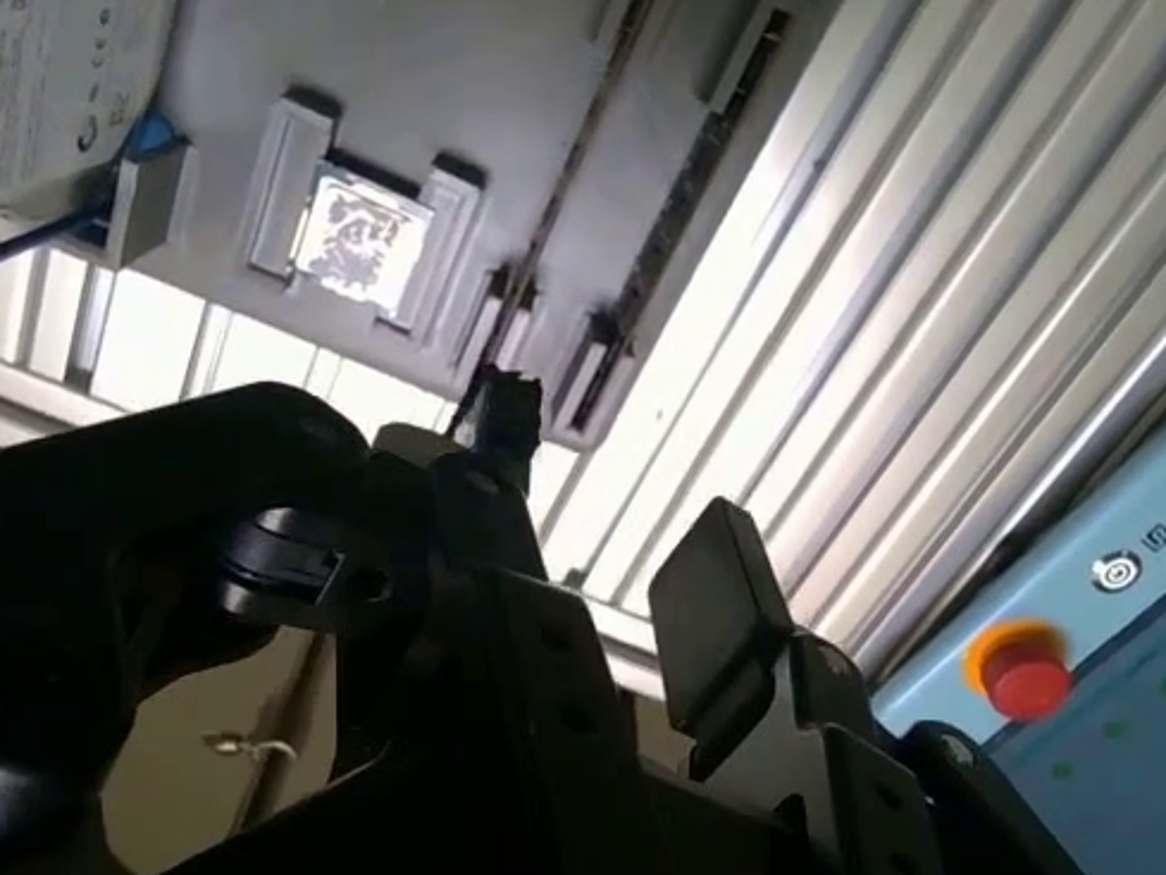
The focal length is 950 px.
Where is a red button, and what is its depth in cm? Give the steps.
Pixel: (1026, 683)
Opposite edges: (1001, 646), (1049, 714)
Apparent size = √((1049 - 1001)² + (714 - 646)²) = 83 px
True size ≈ 3.1 cm
Depth = focal length × true size / apparent size = 950 × 3.1 / 83 = 35.5 cm
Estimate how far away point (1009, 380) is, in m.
0.336
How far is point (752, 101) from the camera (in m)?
0.264
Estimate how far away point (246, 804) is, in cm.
51.1
